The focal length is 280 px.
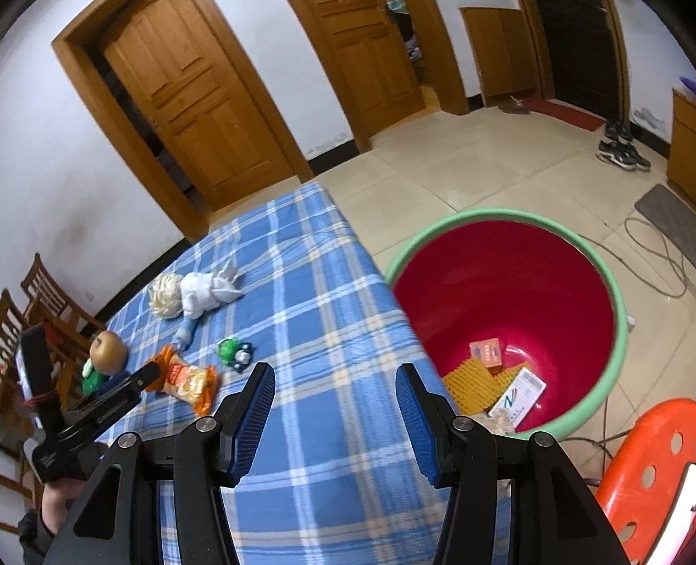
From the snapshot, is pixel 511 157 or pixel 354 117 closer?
pixel 511 157

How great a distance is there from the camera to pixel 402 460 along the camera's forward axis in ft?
0.49

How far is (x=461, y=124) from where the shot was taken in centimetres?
166.5

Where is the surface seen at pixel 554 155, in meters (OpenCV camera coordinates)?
(1.132, -0.709, 1.133)

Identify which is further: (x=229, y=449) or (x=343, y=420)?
(x=343, y=420)

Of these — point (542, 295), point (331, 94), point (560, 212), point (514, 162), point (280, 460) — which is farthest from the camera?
point (331, 94)

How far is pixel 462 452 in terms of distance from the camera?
6.4cm

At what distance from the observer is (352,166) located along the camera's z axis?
5.631 ft

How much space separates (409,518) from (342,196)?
4.981 feet

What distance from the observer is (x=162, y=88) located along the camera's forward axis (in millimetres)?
1304

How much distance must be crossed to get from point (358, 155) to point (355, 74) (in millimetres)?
652

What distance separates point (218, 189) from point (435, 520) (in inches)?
91.71

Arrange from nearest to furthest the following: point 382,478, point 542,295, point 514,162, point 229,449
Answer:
point 229,449, point 382,478, point 542,295, point 514,162

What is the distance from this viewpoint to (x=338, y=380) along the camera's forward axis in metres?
0.20

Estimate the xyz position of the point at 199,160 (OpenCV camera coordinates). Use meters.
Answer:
(-1.103, -0.939, 1.784)

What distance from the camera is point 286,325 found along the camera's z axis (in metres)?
0.26

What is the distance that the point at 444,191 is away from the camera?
4.040ft

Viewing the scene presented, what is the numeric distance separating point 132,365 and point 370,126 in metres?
2.16

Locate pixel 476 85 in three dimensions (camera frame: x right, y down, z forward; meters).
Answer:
(1.017, -1.551, 1.658)

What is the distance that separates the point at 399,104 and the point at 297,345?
2.34 m

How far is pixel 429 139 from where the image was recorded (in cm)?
163.4

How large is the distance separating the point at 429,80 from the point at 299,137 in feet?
6.04
